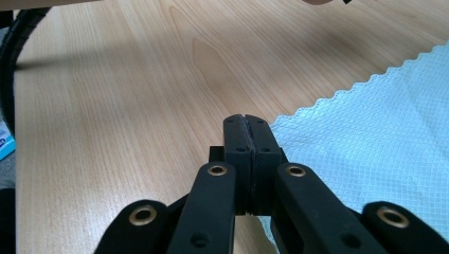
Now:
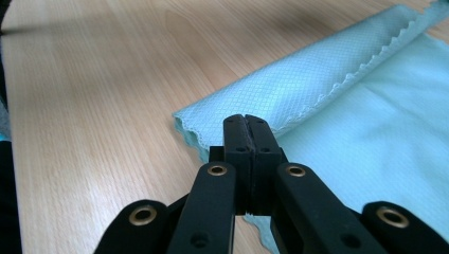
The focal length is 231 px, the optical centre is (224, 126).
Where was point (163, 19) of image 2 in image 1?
[188, 48]
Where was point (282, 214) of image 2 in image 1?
on the gripper
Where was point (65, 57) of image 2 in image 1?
[81, 95]
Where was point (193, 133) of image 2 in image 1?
hidden
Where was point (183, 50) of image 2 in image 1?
[211, 88]
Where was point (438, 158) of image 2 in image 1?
out of view
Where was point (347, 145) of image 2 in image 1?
hidden
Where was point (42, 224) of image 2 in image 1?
out of view
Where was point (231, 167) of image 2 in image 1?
on the gripper
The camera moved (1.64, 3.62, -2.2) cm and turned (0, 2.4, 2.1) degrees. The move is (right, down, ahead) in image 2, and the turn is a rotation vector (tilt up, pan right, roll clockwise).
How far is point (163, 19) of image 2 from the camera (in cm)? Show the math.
Match in image 1: (188, 48)
Lens distortion: small
With the camera's turn undone = (188, 48) rotated by (0, -2.4, -2.1) degrees = (175, 49)
Parallax in y = 49 − 19 = 30 px
Pixels from centre = 49 − 126 = -77 px
Depth = (focal length × move down − pixels from centre × move ahead) ÷ parallax = (231 × 3.62 − (-77) × (-2.2)) ÷ 30 = (836.22 − 169.4) ÷ 30 = 666.82 ÷ 30 = 22.2 cm
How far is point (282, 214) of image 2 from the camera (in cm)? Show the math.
Match in image 1: it moves with the camera, so can't triangulate
Estimated depth ≈ 7.1 cm
